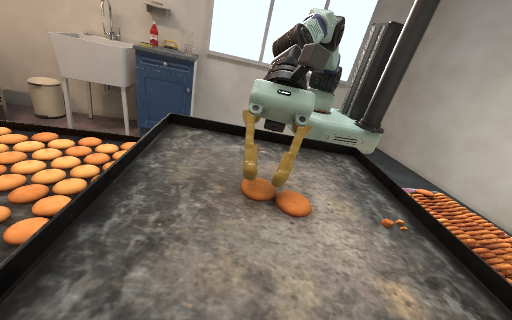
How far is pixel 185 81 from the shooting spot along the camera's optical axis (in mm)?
2071

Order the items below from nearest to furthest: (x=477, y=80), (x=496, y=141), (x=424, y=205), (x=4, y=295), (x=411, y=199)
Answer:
(x=4, y=295), (x=411, y=199), (x=424, y=205), (x=496, y=141), (x=477, y=80)

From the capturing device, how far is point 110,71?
191.4 centimetres

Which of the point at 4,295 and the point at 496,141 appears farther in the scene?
the point at 496,141

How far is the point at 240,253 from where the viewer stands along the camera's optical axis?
0.194 meters

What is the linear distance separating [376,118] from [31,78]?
3025mm

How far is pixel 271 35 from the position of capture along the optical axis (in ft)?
8.304

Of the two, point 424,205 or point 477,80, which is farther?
point 477,80

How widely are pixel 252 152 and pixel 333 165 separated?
0.218 m

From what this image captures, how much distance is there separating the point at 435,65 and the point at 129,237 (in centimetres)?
358.7

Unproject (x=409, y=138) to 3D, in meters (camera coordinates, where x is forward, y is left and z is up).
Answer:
(2.878, -2.044, 0.286)

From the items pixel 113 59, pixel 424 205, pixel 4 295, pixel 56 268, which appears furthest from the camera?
pixel 113 59

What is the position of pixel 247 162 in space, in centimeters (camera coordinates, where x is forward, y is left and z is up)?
(25.7, 1.0, -0.3)

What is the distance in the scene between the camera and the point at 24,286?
137 millimetres

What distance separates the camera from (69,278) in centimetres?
14.7

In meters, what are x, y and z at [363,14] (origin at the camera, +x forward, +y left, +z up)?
(2.605, -1.296, 1.754)

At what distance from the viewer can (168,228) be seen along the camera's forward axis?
0.661 ft

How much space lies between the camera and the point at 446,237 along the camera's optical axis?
0.263 meters

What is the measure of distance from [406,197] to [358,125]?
1.194ft

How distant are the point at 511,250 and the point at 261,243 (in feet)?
2.165

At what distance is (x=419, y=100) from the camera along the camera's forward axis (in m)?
2.797

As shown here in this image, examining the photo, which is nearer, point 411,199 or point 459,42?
point 411,199

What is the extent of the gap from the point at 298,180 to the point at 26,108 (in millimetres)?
3327
